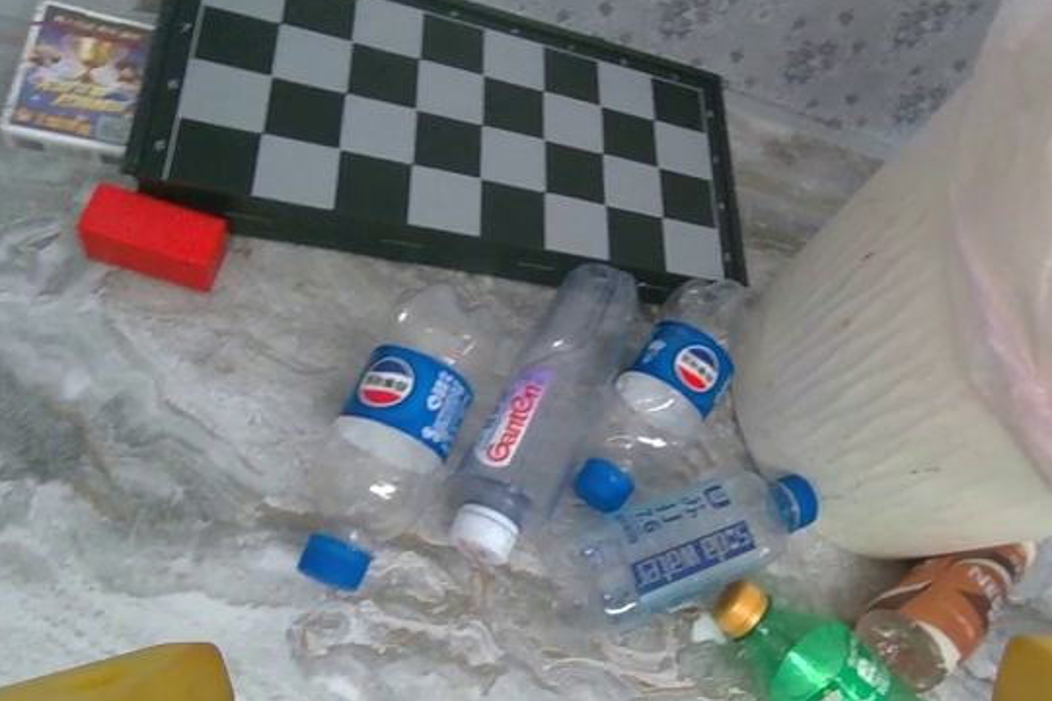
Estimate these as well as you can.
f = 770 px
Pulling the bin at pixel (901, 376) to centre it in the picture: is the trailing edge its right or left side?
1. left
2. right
2
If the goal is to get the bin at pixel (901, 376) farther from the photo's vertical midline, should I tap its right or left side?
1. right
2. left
2
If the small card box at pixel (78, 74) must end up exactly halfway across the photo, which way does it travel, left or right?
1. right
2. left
1
